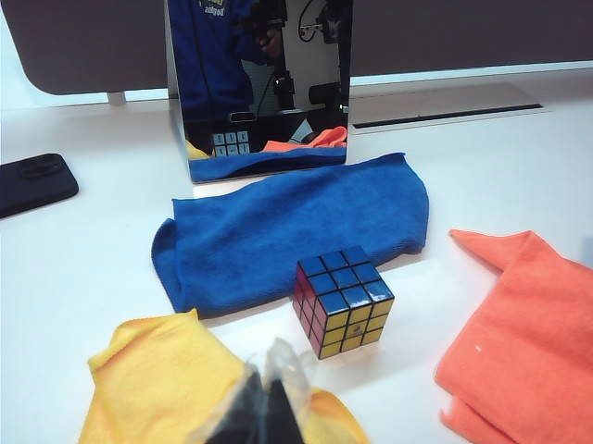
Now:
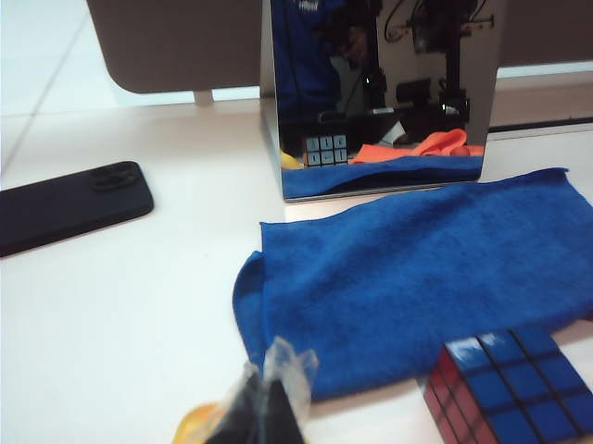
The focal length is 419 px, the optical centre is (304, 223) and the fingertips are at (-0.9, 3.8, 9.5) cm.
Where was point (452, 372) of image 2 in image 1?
[303, 279]
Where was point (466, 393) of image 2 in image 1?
[309, 288]
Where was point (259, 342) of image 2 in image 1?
[174, 281]
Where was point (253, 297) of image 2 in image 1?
[168, 252]
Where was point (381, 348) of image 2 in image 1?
[264, 277]
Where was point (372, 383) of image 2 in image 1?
[256, 298]
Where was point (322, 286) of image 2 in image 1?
[222, 240]
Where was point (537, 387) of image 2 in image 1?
[351, 279]
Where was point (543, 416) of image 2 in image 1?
[352, 294]
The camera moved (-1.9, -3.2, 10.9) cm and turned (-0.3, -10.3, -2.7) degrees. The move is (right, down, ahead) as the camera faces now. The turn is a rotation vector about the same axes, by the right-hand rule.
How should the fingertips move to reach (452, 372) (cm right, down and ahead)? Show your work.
In image 1: (303, 279)
Lens distortion: small
Corrected for the turn = (303, 279) rotated by (0.3, 10.3, 2.7) degrees = (376, 279)
Disparity in y = 279 - 372 = -93 px
Pixels from centre = 279 - 223 = 56 px
Depth = (focal length * move down - pixels from centre * move ahead) / disparity = (419 * (-3.2) - 56 * 10.9) / (-93) = (-1340.8 - 610.4) / (-93) = -1951.2 / (-93) = 21.0 cm
Right of the camera = (x - centre x) * depth / focal length = (452 - 304) * 21.0 / 419 = 7.4 cm
Down from the camera = (y - centre y) * depth / focal length = (372 - 223) * 21.0 / 419 = 7.5 cm
Offset = (right, down, depth) - fingertips = (7.4, 7.5, 21.0) - (-0.9, 3.8, 9.5) = (8.3, 3.7, 11.5) cm
Would closing now pinch that exact spot? no
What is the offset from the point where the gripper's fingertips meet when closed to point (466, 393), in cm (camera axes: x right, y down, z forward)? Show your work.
In image 1: (309, 288)
Lens distortion: small
Corrected for the turn = (309, 288) rotated by (0.3, 10.3, 2.7) degrees = (382, 289)
Disparity in y = 289 - 393 = -104 px
Pixels from centre = 289 - 223 = 66 px
Depth = (focal length * move down - pixels from centre * move ahead) / disparity = (419 * (-3.2) - 66 * 10.9) / (-104) = (-1340.8 - 719.4) / (-104) = -2060.2 / (-104) = 19.8 cm
Right of the camera = (x - centre x) * depth / focal length = (466 - 304) * 19.8 / 419 = 7.7 cm
Down from the camera = (y - centre y) * depth / focal length = (393 - 223) * 19.8 / 419 = 8.0 cm
Offset = (right, down, depth) - fingertips = (7.7, 8.0, 19.8) - (-0.9, 3.8, 9.5) = (8.6, 4.2, 10.3) cm
Would closing now pinch that exact spot? no
